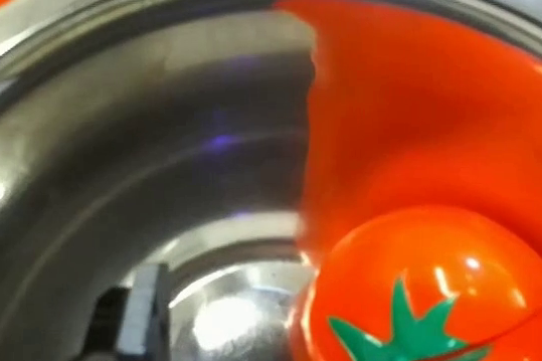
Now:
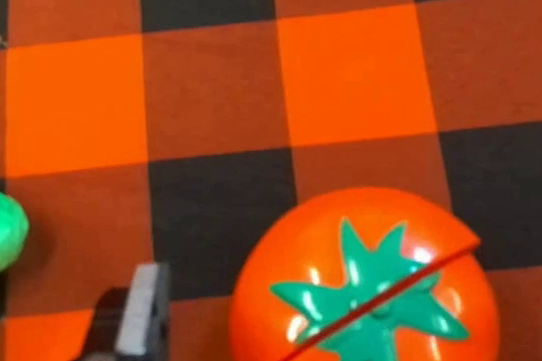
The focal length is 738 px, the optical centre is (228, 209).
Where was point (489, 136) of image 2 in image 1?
out of view
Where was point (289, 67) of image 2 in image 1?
out of view
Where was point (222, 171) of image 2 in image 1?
out of view
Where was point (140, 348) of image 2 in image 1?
on the gripper
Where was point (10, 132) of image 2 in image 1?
out of view
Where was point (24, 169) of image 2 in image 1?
out of view
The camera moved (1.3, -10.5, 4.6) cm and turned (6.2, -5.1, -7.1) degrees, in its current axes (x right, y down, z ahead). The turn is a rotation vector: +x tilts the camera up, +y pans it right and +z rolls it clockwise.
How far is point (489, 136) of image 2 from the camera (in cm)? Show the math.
Same point in image 1: out of view, so can't triangulate
Depth ~ 20.3 cm
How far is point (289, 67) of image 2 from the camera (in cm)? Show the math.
Same point in image 1: out of view, so can't triangulate
Depth ~ 21.4 cm
